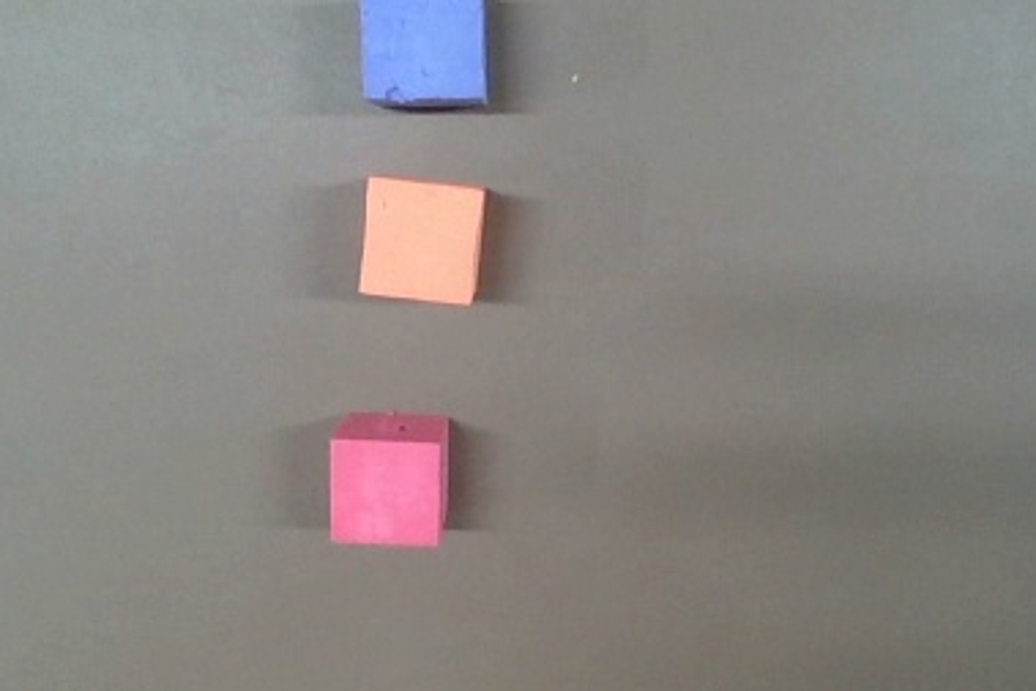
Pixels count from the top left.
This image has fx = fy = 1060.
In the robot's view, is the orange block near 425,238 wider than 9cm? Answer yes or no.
No

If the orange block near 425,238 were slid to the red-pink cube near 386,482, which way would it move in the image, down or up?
Down

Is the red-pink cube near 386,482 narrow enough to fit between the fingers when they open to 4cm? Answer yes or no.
No

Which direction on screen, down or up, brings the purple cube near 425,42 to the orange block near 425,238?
Down

